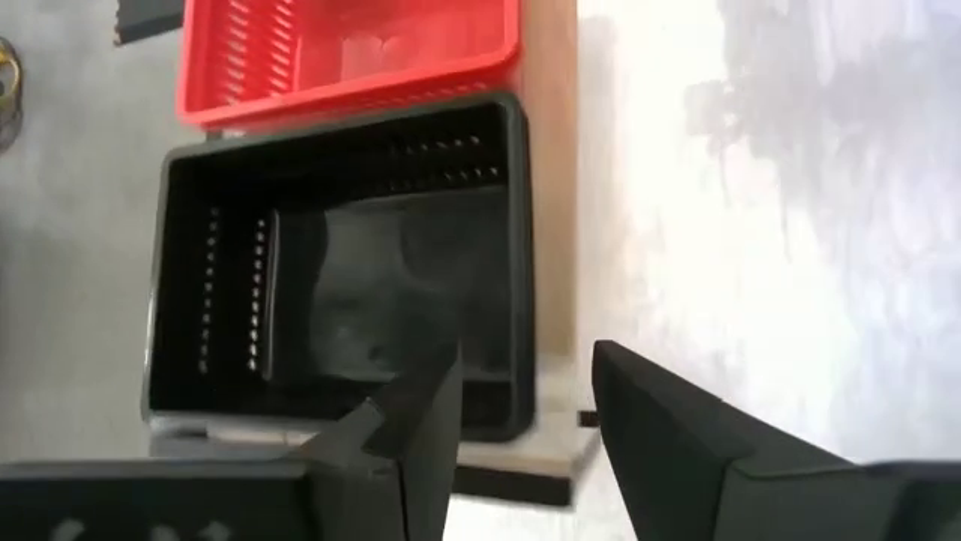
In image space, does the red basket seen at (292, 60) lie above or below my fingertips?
The red basket seen at (292, 60) appears above the fingertips in the image.
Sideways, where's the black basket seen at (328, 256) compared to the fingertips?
Looks like 86 mm left.
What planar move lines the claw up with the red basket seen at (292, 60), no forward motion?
The move is 112 mm left and 75 mm up.
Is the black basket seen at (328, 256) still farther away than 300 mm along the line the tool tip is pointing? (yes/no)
No
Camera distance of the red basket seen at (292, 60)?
It's 254 mm away.
